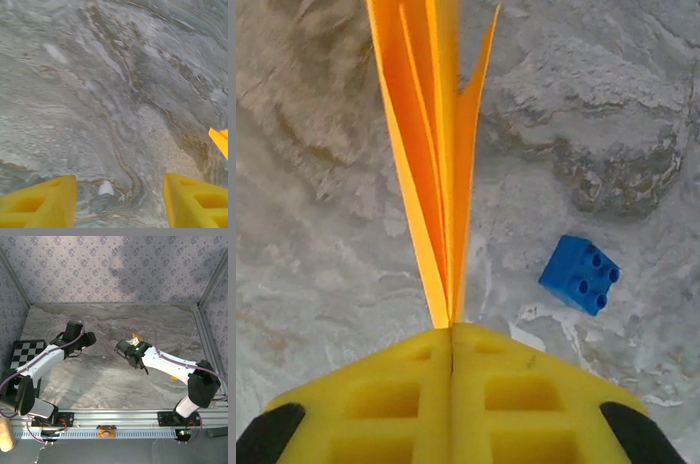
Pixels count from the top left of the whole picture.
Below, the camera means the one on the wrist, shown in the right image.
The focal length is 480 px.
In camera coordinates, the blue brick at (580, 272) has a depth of 25 cm.
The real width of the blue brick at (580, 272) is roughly 4 cm.
